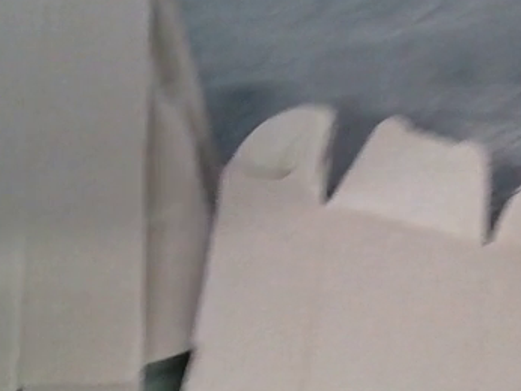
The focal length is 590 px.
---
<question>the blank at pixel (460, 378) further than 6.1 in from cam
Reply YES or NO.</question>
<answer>YES.</answer>
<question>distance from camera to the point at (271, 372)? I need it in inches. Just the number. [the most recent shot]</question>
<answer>10.4</answer>
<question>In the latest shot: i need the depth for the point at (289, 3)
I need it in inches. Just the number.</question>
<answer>12.9</answer>
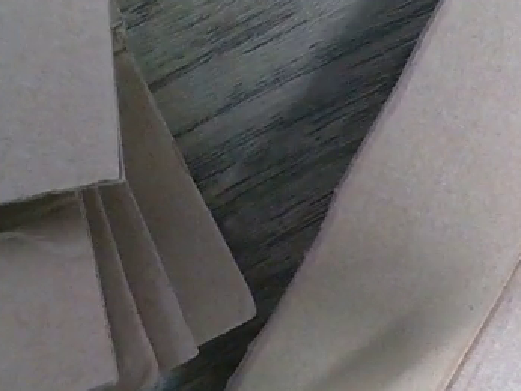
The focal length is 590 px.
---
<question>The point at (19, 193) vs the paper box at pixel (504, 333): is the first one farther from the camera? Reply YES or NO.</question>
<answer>NO.</answer>
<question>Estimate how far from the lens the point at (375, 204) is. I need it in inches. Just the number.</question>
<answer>5.0</answer>
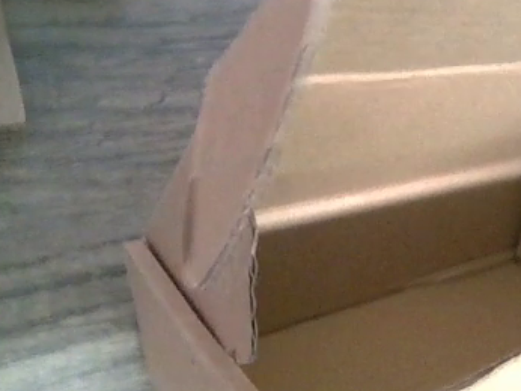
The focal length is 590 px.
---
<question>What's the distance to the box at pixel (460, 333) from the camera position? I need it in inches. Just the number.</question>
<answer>8.4</answer>
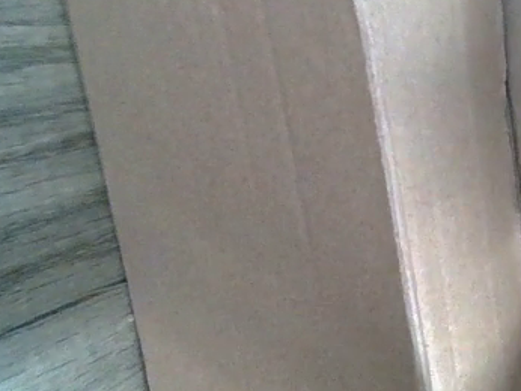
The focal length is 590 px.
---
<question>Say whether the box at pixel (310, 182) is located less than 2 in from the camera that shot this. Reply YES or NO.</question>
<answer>NO.</answer>
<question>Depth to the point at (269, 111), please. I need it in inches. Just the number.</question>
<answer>4.1</answer>
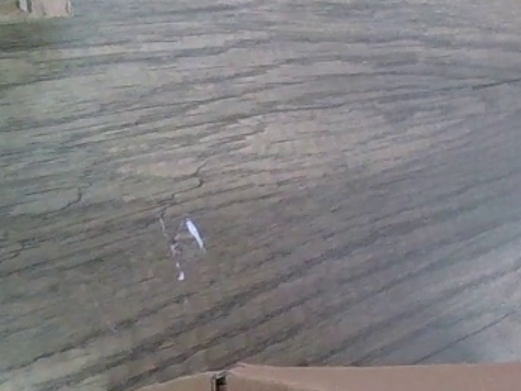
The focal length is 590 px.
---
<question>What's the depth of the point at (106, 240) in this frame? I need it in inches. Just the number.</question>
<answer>8.5</answer>
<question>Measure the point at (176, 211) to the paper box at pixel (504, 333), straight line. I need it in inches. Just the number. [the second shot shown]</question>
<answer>3.2</answer>
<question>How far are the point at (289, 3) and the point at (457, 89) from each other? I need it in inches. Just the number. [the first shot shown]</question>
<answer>4.1</answer>
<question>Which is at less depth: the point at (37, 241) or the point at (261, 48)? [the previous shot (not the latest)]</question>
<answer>point at (261, 48)</answer>
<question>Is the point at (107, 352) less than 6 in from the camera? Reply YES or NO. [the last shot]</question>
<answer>NO.</answer>
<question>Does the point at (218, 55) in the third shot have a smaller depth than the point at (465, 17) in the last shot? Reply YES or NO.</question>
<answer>YES.</answer>
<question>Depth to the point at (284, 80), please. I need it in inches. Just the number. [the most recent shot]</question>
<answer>10.6</answer>
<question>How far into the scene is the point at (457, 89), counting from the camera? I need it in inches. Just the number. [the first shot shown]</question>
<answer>12.9</answer>
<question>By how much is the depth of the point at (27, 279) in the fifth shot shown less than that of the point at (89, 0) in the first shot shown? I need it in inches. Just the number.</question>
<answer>3.1</answer>
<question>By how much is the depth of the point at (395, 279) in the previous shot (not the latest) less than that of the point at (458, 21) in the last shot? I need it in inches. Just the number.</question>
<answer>9.6</answer>
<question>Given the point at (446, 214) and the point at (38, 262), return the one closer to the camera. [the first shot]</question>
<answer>point at (38, 262)</answer>
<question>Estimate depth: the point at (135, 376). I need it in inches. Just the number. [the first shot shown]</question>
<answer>9.1</answer>
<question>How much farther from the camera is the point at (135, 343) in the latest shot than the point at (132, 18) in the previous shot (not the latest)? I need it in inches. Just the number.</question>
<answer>2.8</answer>
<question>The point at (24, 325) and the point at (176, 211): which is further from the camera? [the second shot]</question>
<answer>point at (176, 211)</answer>
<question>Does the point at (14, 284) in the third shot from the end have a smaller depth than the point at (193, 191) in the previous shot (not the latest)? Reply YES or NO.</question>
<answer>NO.</answer>
